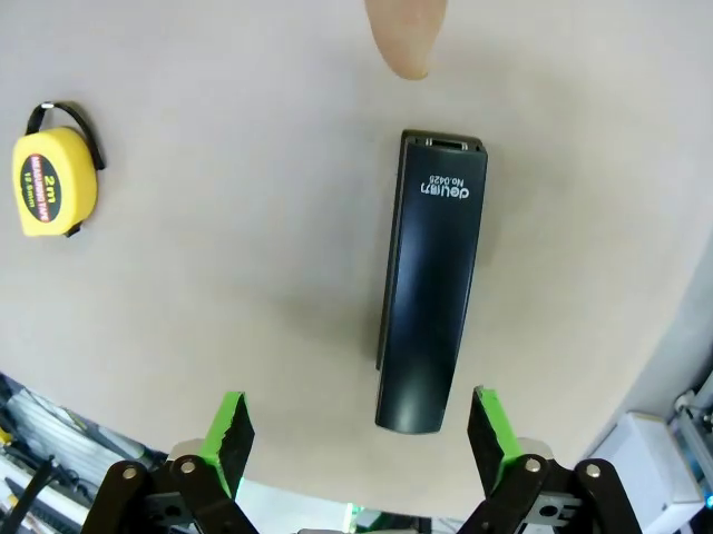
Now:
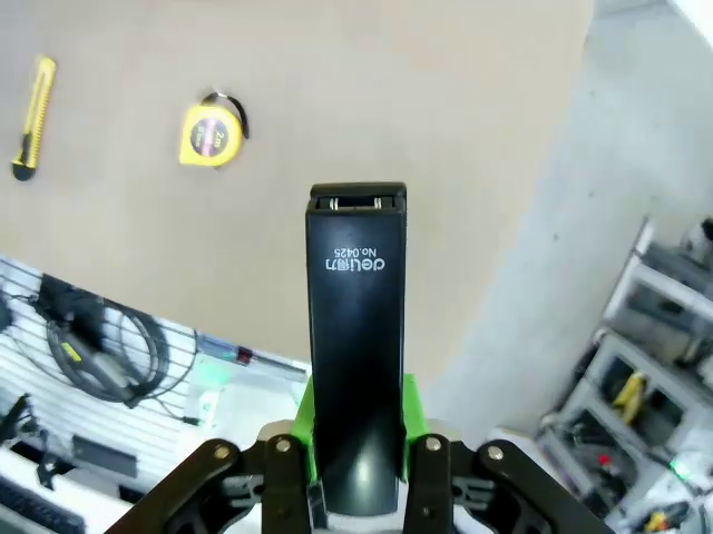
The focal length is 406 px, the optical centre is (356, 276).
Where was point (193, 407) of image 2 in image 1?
hidden
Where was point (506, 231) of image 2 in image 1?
[680, 275]
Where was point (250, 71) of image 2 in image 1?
[79, 45]
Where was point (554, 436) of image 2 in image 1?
[688, 419]
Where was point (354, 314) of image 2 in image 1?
moved
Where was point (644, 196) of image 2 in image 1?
out of view
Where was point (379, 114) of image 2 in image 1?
[342, 39]
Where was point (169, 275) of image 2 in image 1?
[97, 382]
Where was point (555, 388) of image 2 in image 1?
[693, 366]
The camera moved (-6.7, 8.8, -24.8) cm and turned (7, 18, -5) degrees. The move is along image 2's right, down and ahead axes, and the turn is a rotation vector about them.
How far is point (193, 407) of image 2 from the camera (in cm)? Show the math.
Match in image 1: hidden, so can't triangulate
Depth by eye ≈ 62.4 cm
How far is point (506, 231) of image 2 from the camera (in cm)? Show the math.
Match in image 1: (680, 275)
Lens distortion: too large to triangulate
Depth by eye ≈ 45.8 cm
